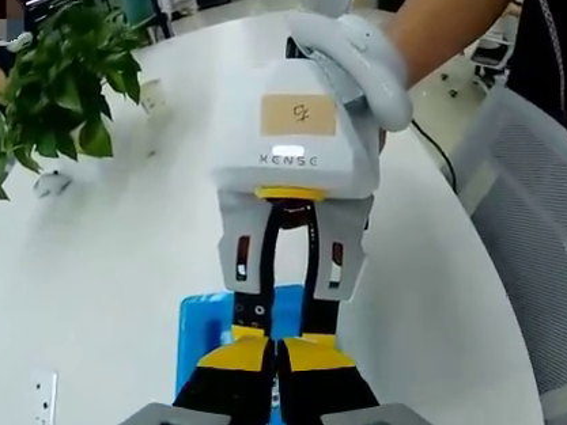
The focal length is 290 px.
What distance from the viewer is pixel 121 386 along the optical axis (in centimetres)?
24.2

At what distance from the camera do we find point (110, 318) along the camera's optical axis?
11.87 inches

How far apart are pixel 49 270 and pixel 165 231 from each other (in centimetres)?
24.1

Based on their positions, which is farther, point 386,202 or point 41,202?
point 41,202

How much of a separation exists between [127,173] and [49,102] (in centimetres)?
22.1

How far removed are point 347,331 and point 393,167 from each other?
0.250 m

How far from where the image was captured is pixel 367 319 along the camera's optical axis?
26.9 cm

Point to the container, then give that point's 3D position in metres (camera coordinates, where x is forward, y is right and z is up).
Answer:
(197, 338), at (0.261, -0.085, -0.128)

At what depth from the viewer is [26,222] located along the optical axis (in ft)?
1.511

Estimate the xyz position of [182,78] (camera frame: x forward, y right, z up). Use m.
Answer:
(0.774, -0.306, 0.414)

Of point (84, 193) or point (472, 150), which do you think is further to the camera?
point (84, 193)

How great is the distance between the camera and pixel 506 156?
295mm

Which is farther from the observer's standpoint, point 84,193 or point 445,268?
point 84,193

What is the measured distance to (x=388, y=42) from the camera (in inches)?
3.47

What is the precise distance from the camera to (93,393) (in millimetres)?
234

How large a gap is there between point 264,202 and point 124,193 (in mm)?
401

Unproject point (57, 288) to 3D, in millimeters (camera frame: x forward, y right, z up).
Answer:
(338, -354, -122)

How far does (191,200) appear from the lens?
1.362 ft
